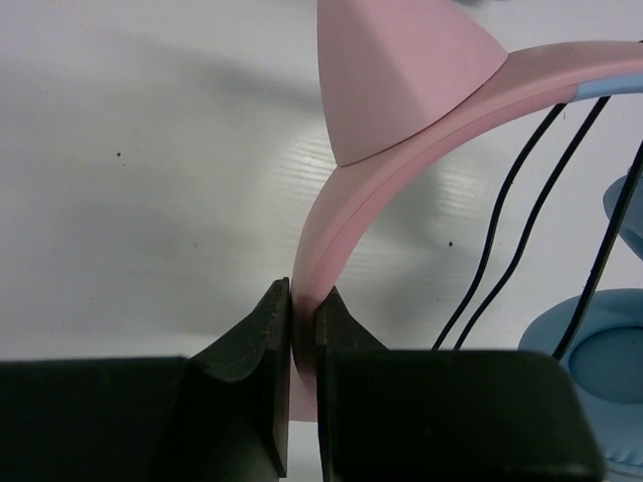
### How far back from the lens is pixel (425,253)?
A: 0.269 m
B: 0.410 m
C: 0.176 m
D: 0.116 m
A

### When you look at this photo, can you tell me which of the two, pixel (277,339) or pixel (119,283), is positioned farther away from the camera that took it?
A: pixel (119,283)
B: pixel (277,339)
A

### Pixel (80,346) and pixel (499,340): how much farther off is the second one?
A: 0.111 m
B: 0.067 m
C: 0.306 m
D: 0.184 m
B

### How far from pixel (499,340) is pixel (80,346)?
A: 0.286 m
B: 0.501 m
A

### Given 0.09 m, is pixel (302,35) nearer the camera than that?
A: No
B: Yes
A

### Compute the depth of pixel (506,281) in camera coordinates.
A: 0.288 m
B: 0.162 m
A

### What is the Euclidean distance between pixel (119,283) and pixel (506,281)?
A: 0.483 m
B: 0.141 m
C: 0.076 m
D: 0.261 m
D

